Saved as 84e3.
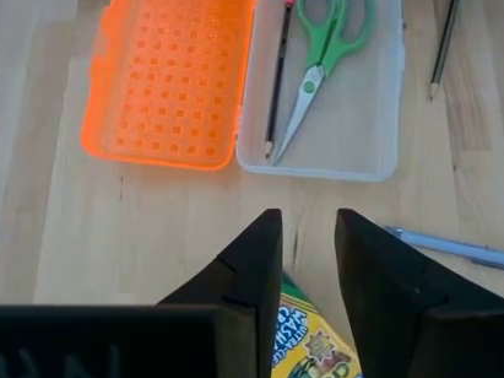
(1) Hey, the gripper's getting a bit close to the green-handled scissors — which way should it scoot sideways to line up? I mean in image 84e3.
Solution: right
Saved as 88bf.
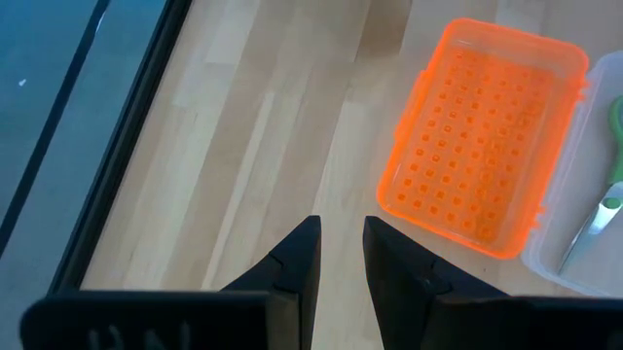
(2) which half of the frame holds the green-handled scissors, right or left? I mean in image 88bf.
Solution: right
